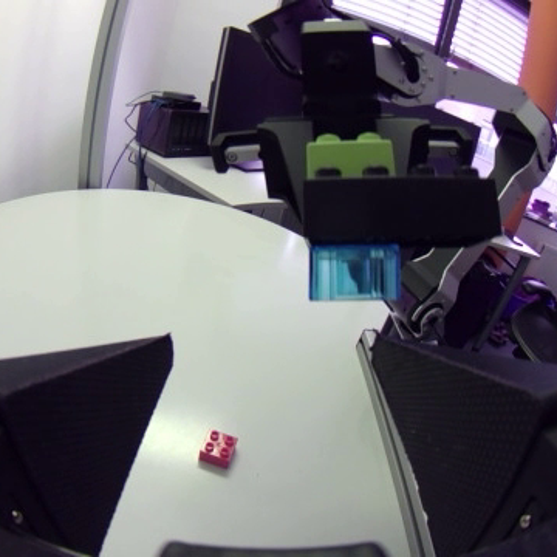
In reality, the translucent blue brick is 0.017 metres wide.
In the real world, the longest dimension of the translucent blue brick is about 0.028 metres.
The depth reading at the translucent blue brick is 0.106 metres.
